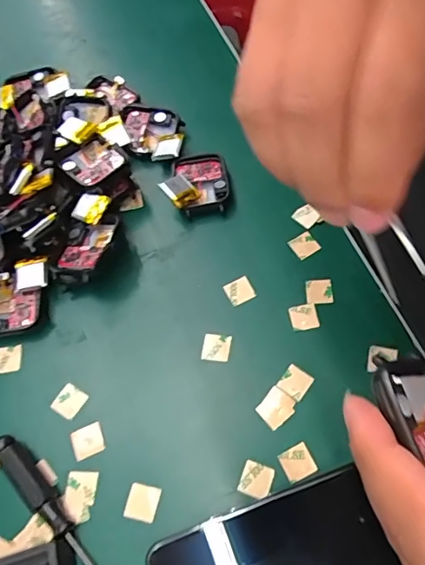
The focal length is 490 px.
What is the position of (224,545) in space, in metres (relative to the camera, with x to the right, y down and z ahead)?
(0.006, 0.119, 0.226)

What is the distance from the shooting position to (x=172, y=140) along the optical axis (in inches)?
13.35

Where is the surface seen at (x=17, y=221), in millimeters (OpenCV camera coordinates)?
(-110, -35, 287)

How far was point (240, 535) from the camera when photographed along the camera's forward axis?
0.228 meters

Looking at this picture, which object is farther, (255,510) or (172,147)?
(172,147)

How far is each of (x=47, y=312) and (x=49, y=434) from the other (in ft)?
0.238

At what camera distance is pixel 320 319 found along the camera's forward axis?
28.4cm

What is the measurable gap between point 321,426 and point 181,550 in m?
0.089

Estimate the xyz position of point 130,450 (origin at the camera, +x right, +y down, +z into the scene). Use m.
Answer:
(-0.042, 0.089, 0.265)

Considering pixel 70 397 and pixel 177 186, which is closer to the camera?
pixel 70 397

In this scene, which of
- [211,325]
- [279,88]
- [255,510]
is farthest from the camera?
[211,325]

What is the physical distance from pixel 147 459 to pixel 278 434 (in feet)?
0.229

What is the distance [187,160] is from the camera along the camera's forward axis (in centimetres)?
33.7

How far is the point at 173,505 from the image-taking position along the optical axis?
9.82 inches

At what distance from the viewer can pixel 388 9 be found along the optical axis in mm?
132

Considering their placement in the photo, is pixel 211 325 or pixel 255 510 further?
pixel 211 325

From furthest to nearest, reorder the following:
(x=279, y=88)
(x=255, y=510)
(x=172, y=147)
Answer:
(x=172, y=147) > (x=255, y=510) > (x=279, y=88)

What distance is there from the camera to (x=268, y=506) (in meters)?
0.232

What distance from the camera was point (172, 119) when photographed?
356mm

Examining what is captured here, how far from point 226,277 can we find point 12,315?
0.129 metres

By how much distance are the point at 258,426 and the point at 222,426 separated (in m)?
0.019

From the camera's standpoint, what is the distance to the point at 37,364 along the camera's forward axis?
29.3 cm

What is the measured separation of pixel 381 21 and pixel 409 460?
0.123 metres
